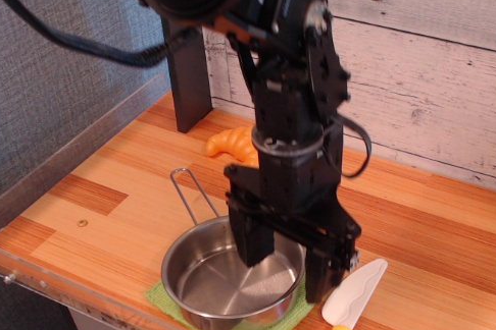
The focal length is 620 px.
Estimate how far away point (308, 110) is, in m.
0.322
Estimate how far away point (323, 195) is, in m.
0.369
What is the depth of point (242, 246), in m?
0.407
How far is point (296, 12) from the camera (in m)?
0.271
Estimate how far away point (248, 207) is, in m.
0.390
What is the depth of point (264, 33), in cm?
25.7
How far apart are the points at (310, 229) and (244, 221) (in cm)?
4.5
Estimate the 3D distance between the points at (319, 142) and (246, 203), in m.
0.078
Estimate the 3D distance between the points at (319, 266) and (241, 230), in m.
0.065
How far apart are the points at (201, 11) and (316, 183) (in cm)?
15.2
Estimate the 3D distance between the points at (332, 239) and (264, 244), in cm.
7.7
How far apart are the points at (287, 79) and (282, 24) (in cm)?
4.8
